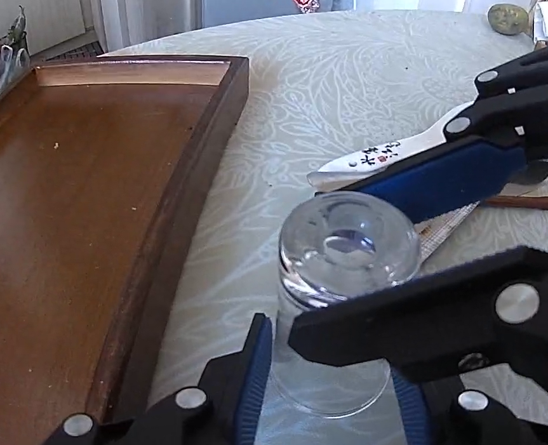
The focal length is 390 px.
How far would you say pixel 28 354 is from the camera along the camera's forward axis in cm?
12.1

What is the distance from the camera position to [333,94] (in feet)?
0.835

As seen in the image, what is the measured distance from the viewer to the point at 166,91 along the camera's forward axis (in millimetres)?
236

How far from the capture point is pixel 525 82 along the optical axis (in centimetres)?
8.8

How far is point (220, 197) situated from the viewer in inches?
7.34

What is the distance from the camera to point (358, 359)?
77mm

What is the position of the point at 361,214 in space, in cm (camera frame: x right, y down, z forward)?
(2.1, -0.2, 9.3)

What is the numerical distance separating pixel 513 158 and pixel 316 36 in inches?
11.68

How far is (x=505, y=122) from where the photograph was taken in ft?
0.278

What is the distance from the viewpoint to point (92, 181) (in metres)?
0.181

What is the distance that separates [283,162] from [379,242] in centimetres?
12.4

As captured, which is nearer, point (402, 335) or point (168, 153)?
point (402, 335)

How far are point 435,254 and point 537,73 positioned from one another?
0.097m

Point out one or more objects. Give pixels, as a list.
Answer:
- clear glass (340, 275)

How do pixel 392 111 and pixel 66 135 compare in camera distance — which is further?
pixel 392 111

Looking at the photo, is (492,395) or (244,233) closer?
(492,395)

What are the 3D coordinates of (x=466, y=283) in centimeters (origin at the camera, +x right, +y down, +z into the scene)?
(3.1, 1.0, 5.7)

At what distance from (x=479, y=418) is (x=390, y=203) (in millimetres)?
59
